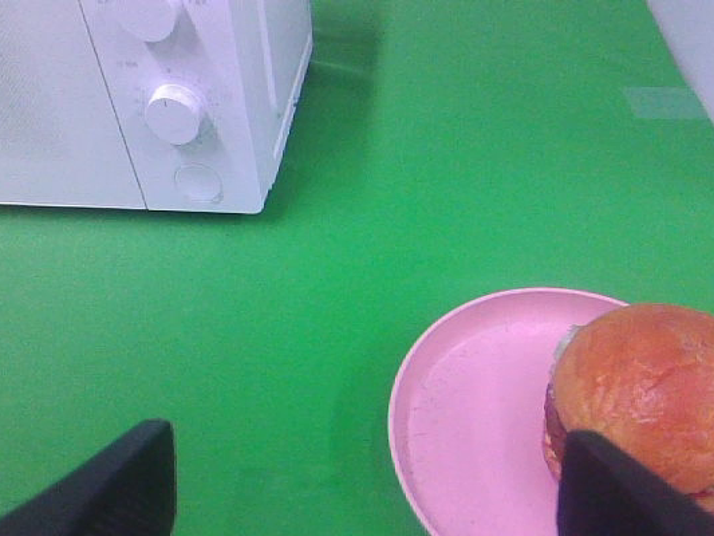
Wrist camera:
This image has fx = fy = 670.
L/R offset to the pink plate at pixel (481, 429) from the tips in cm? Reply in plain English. Should be 7.0 centimetres right.
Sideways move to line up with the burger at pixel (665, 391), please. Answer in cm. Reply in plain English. I'd say 12.8 centimetres right.
